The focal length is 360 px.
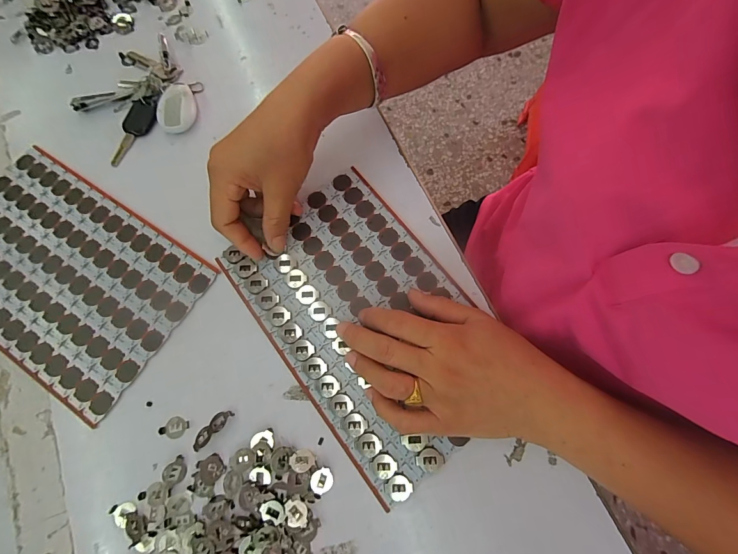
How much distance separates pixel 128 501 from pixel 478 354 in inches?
11.16

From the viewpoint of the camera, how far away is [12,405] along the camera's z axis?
293mm

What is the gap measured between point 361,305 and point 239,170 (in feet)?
0.472

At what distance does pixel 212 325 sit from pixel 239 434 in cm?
9.3

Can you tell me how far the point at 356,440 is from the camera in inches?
10.82

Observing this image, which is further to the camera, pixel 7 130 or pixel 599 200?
pixel 7 130

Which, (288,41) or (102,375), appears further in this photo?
(288,41)

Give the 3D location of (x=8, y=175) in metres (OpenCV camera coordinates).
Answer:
(-0.363, -0.102, 0.359)

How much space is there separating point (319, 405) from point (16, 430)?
24.5cm

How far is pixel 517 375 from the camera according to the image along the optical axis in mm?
247

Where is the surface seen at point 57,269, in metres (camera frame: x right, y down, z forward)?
(-0.284, -0.007, 0.325)

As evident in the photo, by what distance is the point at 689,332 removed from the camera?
171 millimetres

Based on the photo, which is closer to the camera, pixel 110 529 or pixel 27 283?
pixel 110 529

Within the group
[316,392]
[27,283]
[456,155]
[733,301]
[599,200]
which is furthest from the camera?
[456,155]

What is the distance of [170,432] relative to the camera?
0.283 m

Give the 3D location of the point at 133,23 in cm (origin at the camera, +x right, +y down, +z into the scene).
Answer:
(-27.4, -29.5, 41.5)

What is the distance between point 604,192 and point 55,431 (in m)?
0.429

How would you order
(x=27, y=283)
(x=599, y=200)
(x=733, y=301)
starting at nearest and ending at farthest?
(x=733, y=301), (x=599, y=200), (x=27, y=283)

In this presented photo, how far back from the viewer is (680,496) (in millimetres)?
222

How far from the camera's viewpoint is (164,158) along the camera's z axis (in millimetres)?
363

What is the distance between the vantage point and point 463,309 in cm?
28.2

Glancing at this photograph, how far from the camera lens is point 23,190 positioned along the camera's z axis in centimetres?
35.0

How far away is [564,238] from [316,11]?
0.384 m
